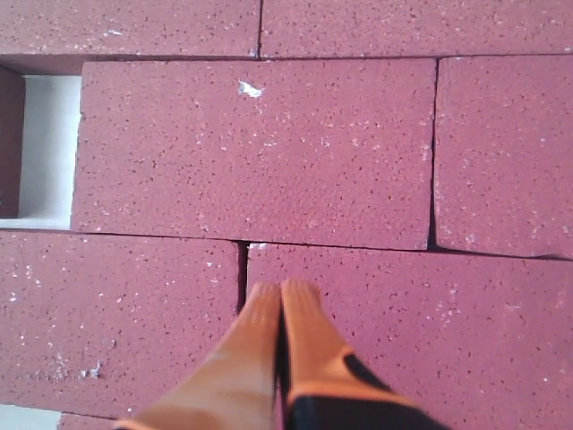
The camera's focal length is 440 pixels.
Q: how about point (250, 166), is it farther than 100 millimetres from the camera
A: yes
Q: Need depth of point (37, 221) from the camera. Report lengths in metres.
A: approximately 0.327 metres
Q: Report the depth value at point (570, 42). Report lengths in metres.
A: approximately 0.258 metres
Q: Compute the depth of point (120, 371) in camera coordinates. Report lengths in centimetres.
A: approximately 29.7 centimetres
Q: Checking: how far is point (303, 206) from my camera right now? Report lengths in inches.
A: approximately 11.1 inches
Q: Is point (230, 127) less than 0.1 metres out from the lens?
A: no
